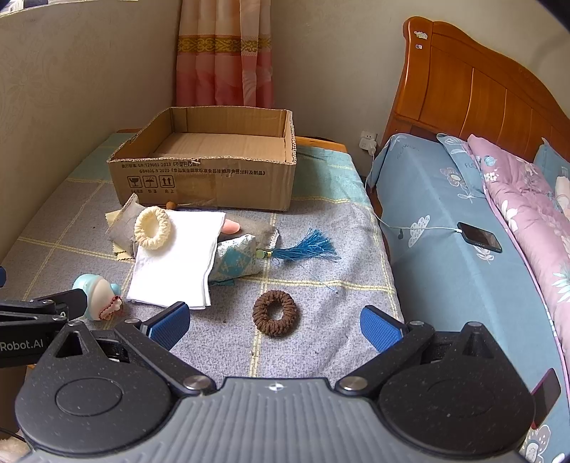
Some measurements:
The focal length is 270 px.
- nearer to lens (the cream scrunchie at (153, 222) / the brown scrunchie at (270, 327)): The brown scrunchie
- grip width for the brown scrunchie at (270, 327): 4.1 cm
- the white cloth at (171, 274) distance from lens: 25.2 cm
